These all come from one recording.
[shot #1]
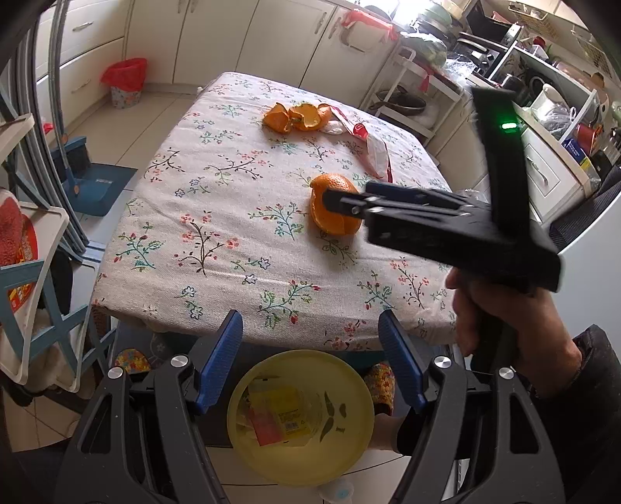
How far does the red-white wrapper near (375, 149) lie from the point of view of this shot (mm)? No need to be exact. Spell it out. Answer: Three hundred twenty-five millimetres
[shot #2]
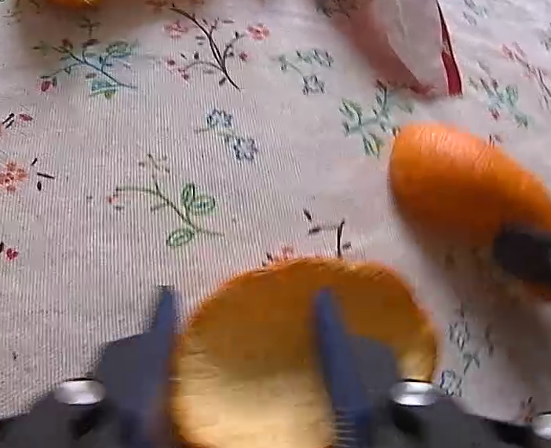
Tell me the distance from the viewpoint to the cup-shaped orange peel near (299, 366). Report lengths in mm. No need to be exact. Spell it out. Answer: One hundred fifteen millimetres
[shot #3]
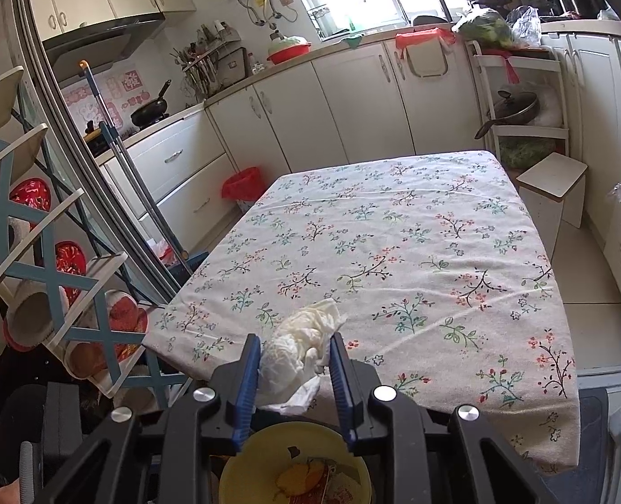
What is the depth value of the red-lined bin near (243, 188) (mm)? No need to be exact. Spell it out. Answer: One thousand five hundred twenty-nine millimetres
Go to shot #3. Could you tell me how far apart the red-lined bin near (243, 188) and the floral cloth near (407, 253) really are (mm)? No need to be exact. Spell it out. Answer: One thousand three hundred seventy millimetres
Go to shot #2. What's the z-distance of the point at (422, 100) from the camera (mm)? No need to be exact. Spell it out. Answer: Two hundred four millimetres
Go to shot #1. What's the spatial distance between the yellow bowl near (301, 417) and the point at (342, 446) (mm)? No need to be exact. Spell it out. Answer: One hundred five millimetres
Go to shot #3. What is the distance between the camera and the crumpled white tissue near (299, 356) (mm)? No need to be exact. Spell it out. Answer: One hundred twenty-one millimetres
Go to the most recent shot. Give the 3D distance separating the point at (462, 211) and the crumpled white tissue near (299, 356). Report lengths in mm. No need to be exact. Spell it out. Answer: Three hundred thirteen millimetres
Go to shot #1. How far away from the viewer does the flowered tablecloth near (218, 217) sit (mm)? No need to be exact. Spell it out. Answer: One hundred eighty-seven millimetres
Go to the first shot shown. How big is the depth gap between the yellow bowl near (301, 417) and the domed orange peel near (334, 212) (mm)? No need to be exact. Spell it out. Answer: One hundred ninety-seven millimetres
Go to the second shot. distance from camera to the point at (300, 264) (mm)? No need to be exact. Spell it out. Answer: One hundred twenty-four millimetres
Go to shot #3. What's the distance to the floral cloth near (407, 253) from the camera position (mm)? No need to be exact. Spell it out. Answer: Three hundred five millimetres
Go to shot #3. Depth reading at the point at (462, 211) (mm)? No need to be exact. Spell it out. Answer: Three hundred thirty millimetres
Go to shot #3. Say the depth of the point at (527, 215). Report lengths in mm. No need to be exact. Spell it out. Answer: Two hundred seventy-six millimetres
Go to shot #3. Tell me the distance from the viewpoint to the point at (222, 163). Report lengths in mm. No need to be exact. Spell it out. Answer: One thousand six hundred nineteen millimetres
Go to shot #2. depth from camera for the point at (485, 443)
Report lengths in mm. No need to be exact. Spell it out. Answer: Seventy-four millimetres
